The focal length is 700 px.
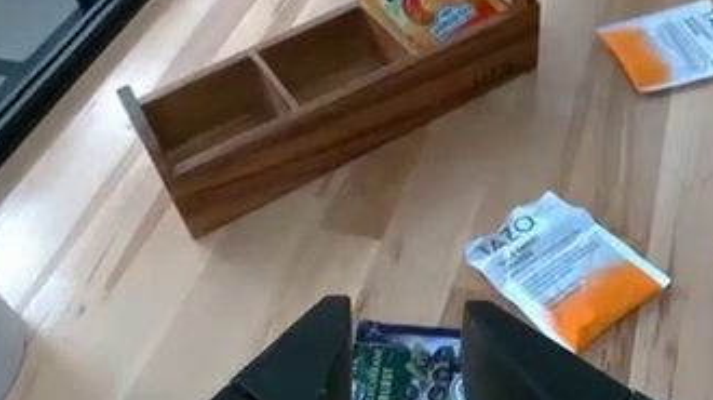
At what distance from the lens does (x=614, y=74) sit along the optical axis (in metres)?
0.437

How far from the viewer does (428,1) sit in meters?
0.444

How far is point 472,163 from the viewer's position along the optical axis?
16.01 inches

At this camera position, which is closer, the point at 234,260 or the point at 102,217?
the point at 234,260

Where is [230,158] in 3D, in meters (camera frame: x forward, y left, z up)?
(0.384, 0.069, 0.022)

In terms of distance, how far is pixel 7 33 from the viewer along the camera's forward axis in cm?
236.9

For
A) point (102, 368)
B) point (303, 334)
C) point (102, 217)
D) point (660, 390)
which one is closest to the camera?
point (303, 334)

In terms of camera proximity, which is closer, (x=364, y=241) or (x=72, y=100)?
(x=364, y=241)

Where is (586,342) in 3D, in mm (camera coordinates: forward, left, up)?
(315, -104, -65)

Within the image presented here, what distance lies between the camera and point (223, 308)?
36.5 cm

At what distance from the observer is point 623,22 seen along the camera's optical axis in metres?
0.465

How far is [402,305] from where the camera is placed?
13.72 inches

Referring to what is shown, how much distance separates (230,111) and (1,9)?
243.7 cm

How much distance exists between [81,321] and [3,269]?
73 millimetres

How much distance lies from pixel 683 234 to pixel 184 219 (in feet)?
0.863

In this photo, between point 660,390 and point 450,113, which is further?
point 450,113

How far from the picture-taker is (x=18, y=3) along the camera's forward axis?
2498 mm

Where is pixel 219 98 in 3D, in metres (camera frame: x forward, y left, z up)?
(0.435, 0.085, 0.063)

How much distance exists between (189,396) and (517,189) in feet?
0.669

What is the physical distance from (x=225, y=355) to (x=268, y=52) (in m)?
0.191

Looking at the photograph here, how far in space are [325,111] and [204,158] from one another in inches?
2.85

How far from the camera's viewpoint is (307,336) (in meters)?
0.089

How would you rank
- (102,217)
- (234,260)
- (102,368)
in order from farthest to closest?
(102,217)
(234,260)
(102,368)
